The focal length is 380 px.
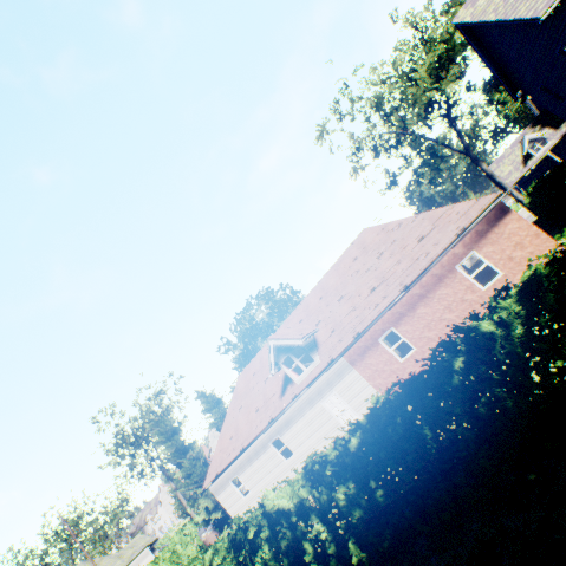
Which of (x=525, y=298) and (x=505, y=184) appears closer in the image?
(x=525, y=298)

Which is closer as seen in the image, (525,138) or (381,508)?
(381,508)

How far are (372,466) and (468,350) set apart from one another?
2750mm

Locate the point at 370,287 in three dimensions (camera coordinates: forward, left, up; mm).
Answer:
(21115, -4686, -365)

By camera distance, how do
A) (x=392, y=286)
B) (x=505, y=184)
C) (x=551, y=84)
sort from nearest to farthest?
(x=392, y=286) < (x=551, y=84) < (x=505, y=184)

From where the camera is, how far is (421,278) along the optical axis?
18.4 metres

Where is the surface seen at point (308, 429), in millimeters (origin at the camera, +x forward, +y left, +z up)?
(22167, -1529, -8862)

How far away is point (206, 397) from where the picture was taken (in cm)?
3632

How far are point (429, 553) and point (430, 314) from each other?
13689mm

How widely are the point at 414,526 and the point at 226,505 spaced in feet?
76.4

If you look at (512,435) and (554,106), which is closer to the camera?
(512,435)

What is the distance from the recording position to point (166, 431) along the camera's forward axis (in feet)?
97.4

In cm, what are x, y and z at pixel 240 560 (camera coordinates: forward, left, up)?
(804, 97, -637)

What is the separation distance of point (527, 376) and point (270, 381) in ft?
68.4

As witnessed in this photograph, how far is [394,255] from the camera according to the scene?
20773 millimetres

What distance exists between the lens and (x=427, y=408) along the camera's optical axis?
6156 millimetres

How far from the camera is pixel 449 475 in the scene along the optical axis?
20.4ft

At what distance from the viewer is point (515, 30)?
62.9ft

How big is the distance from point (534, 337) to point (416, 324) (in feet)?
45.0

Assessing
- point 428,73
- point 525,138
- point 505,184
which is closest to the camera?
point 428,73

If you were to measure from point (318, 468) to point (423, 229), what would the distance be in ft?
50.9

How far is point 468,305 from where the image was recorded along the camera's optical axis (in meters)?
18.0

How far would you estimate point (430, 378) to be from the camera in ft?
19.9
